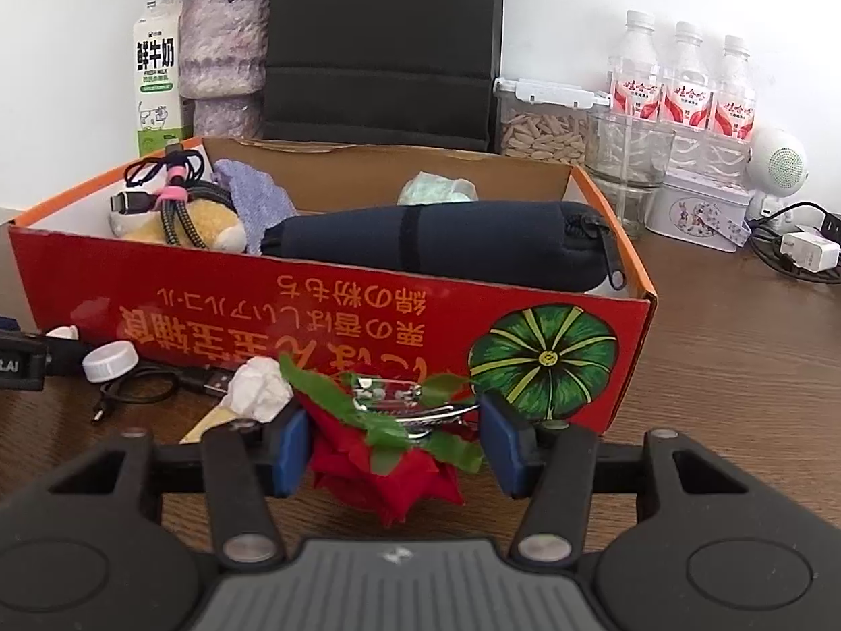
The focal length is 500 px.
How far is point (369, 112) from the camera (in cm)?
51.5
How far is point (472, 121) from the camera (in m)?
0.485
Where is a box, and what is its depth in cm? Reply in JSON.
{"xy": [187, 305], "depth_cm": 21.2}
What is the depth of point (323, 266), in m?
0.188
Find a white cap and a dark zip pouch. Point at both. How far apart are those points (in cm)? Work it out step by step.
White cap: at (108, 362), depth ≈ 21.3 cm
Dark zip pouch: at (558, 247), depth ≈ 16.0 cm
Offset across the image ≈ 20.1 cm
Depth offset = 21.3 - 16.0 = 5.3 cm
Distance = √(offset across the image² + depth offset²) = √(20.1² + 5.3²) = 20.8 cm
